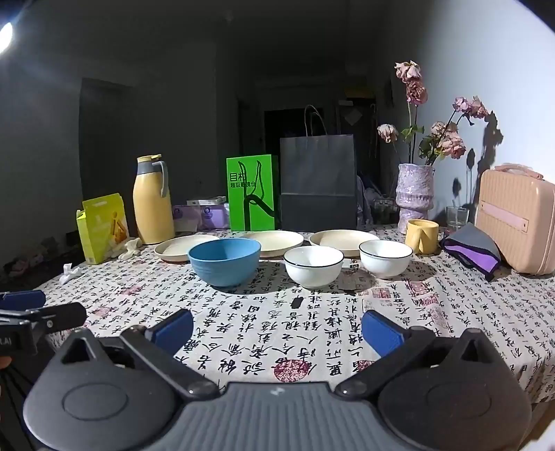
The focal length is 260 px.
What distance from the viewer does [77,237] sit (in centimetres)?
227.6

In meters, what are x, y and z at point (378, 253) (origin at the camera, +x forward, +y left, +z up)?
(0.554, -0.229, -0.060)

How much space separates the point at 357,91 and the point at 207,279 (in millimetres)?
3561

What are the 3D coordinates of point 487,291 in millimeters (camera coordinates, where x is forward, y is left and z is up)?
(391, -435, -124)

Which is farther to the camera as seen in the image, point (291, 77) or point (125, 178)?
point (291, 77)

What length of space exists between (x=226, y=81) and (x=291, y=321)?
372.4 centimetres

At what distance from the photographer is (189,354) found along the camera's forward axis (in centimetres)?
30.2

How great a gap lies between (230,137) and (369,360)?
12.130 ft

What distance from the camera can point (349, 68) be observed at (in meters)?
3.484

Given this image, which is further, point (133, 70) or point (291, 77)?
point (291, 77)

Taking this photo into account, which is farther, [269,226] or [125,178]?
[125,178]

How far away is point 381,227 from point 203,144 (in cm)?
279.8

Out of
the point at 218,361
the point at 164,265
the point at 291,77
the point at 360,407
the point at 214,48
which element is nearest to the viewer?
the point at 360,407

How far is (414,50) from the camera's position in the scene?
1347 mm

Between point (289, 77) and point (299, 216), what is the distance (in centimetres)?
451.7

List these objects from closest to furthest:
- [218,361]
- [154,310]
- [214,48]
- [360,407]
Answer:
[360,407] < [218,361] < [154,310] < [214,48]

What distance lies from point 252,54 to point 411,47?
9.387 feet

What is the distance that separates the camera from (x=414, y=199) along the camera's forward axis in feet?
2.554

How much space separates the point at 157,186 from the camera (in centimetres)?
83.3

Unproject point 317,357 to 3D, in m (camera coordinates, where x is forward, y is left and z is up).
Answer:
(0.293, -0.050, -0.165)

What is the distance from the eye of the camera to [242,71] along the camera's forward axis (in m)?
3.814

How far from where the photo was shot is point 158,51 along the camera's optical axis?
2896 mm

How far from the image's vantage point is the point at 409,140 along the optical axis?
0.692 metres
